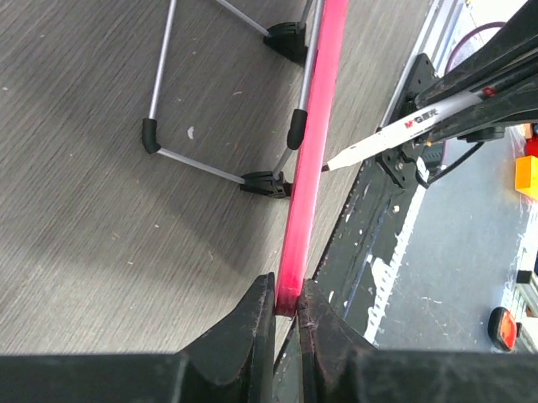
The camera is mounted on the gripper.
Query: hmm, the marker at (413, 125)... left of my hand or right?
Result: right
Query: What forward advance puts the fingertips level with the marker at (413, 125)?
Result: approx. 3.0 in
